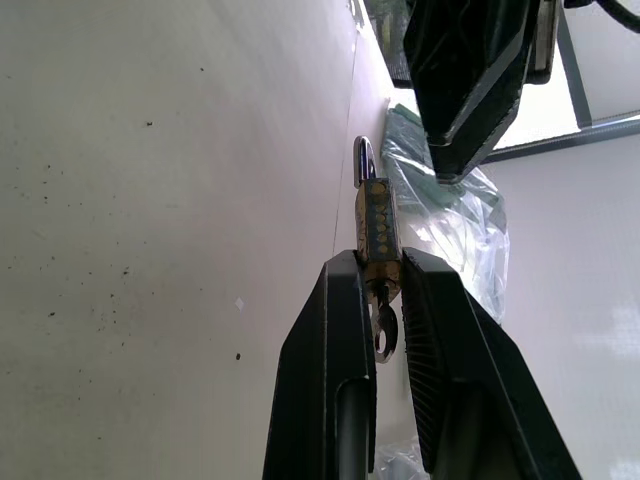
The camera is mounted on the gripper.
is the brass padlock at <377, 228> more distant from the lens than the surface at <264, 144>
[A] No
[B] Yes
A
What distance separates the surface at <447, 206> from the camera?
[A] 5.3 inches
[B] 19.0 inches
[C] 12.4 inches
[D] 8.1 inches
B
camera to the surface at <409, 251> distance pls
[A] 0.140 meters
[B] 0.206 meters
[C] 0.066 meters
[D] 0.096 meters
D
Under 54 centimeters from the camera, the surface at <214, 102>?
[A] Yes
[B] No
A
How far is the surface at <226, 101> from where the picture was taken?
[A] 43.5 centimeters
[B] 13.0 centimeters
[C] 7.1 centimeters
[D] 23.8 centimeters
D
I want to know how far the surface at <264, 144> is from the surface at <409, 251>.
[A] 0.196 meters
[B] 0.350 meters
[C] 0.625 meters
A
